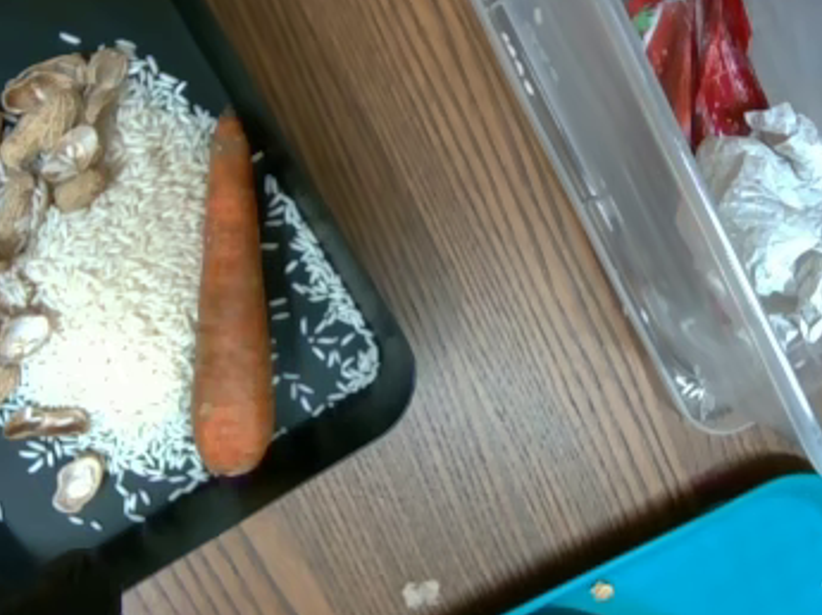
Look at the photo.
- Would sliding the carrot a little leftward in the image bring it nearer to the red wrapper?
- no
- Trading the positions of the red wrapper and the carrot, which of them, the red wrapper or the carrot, moves to the right?
- the carrot
- Measuring distance in pixels from the image's bottom edge, which of the carrot or the red wrapper is farther?
- the red wrapper
